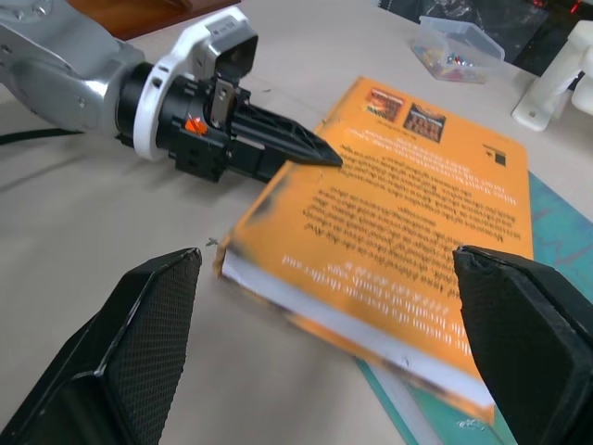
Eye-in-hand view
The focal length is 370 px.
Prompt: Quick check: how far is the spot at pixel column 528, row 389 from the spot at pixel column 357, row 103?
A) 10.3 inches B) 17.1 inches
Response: A

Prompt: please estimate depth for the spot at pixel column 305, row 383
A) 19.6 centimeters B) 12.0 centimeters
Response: A

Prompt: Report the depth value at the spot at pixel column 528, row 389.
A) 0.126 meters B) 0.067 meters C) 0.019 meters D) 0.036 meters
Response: B

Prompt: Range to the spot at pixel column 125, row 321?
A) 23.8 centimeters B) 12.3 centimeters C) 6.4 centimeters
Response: C

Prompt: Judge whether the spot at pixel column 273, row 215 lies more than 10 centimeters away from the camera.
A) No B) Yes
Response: B

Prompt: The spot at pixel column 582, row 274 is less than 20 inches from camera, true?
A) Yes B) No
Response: A

